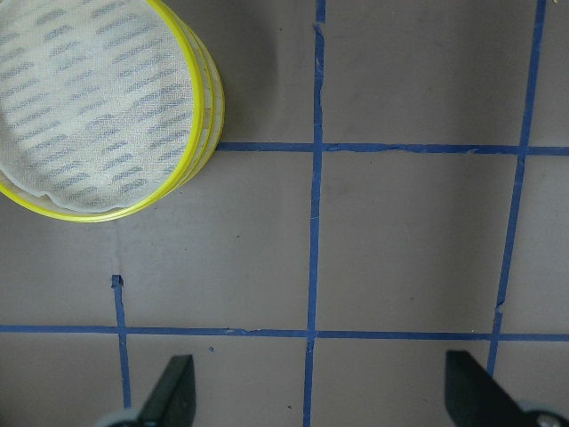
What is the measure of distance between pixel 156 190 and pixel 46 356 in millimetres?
336

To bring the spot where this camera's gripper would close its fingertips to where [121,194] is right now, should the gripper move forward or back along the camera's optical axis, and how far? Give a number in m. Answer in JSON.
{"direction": "forward", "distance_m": 0.236}

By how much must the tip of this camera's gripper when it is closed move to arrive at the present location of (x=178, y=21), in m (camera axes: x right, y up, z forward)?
(-0.103, 0.220, 0.189)

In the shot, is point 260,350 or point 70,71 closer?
point 70,71

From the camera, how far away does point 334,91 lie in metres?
0.457

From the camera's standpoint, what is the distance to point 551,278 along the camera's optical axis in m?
0.501

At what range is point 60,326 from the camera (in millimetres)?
526

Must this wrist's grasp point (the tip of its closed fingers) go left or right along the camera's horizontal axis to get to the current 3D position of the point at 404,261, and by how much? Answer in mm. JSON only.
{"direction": "right", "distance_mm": 130}

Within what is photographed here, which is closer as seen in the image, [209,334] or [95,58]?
[95,58]

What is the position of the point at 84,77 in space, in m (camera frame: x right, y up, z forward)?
(-0.183, 0.123, 0.374)

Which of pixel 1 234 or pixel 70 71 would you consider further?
pixel 1 234

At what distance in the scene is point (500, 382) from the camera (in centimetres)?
53.3

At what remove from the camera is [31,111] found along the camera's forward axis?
37.9 cm

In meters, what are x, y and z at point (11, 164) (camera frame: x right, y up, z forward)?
(-0.253, 0.045, 0.378)

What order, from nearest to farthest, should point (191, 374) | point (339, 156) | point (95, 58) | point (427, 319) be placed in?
point (191, 374), point (95, 58), point (339, 156), point (427, 319)

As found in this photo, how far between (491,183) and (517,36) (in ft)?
0.526

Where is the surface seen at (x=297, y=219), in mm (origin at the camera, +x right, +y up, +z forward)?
(13, -7, 490)

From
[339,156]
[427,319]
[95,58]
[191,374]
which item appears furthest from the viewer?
[427,319]

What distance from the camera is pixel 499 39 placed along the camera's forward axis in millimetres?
442

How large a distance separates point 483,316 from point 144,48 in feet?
1.587

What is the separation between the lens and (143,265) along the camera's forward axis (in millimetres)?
506

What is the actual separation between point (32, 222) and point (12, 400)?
0.256 m

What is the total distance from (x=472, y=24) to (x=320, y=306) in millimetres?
361

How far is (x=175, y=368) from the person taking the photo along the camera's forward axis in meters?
0.133

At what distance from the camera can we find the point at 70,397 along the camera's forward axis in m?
0.550

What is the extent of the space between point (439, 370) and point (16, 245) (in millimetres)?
552

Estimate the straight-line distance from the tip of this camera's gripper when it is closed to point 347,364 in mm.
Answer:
401
